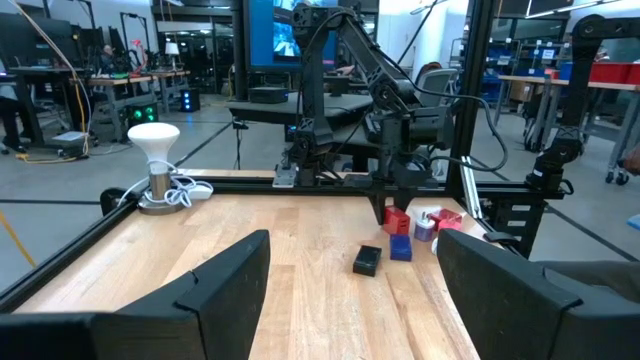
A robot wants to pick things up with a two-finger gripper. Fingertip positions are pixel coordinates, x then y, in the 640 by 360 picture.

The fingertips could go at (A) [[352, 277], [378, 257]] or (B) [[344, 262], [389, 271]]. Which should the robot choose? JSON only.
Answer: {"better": "B", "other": "finger_hits_object"}

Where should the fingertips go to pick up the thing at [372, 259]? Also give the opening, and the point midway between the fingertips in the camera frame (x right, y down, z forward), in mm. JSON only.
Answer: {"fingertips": [[351, 259], [385, 267]], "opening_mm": 56, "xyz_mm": [73, 127, 518]}

